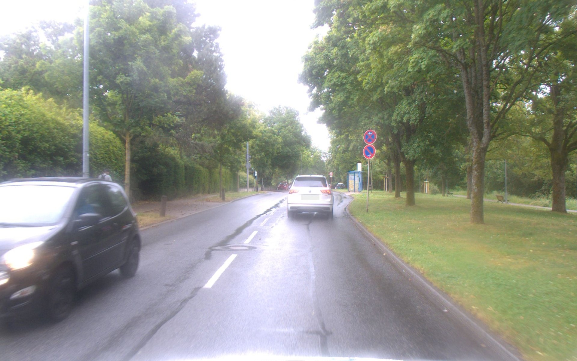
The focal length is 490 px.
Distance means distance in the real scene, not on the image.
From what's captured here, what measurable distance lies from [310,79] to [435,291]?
58.3 feet

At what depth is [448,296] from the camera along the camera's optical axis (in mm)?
6150

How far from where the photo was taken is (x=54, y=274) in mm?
5310

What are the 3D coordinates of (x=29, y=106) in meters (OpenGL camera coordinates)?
(-7.71, 1.98, -14.14)

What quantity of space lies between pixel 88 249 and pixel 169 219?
11.6 metres

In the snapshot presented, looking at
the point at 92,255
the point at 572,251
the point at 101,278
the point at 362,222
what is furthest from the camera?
the point at 362,222

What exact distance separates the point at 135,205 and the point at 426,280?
15.2 feet

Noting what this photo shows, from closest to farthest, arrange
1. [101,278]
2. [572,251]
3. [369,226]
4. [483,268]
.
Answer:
[101,278], [483,268], [572,251], [369,226]

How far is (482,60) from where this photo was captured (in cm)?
1369

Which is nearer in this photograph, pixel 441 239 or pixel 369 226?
pixel 441 239

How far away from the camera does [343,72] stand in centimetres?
2233

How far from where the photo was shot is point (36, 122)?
14.1m

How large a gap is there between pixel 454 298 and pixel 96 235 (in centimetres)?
442

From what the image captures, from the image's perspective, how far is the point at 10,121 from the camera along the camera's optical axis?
12.7m

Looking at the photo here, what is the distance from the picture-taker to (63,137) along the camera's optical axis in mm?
15925

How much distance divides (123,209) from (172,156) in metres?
23.9

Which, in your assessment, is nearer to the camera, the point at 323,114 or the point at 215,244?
the point at 215,244

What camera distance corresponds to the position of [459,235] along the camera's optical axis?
11.6m

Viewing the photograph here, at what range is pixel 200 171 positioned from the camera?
37222mm

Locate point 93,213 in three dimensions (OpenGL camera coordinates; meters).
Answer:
(-2.96, -0.51, -7.19)

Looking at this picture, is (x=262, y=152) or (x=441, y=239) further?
(x=262, y=152)

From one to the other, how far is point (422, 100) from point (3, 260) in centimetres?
1655

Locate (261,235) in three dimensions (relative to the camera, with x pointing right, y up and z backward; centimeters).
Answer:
(-85, -146, -1279)
